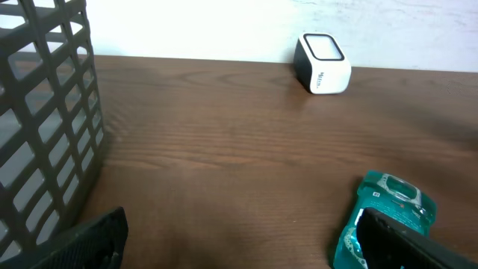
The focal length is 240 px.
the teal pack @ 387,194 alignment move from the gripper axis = right 153 mm, then down 94 mm
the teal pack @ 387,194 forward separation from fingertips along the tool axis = 128 mm
